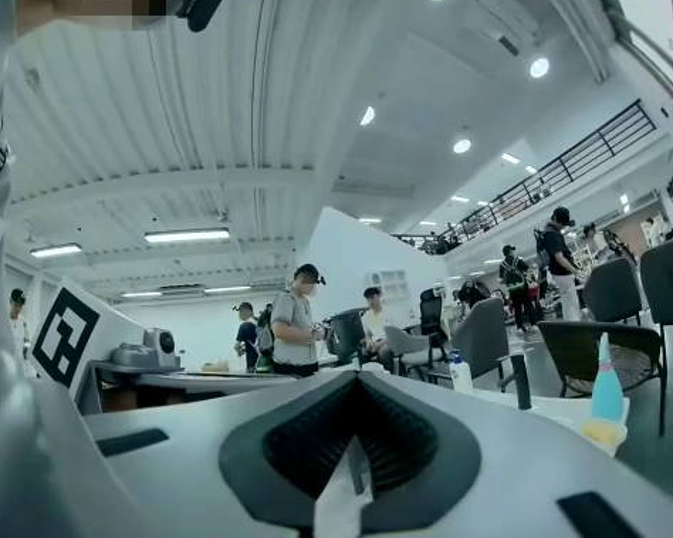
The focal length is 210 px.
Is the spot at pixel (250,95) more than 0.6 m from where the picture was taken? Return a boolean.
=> True
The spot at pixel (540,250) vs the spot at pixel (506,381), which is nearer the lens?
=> The spot at pixel (506,381).
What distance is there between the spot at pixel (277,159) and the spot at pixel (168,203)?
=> Approximately 1.58 m.
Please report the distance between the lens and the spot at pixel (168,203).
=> Approximately 2.35 m.
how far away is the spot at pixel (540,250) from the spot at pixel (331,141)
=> Approximately 2.51 m.
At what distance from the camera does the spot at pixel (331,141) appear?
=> Approximately 1.70 m.
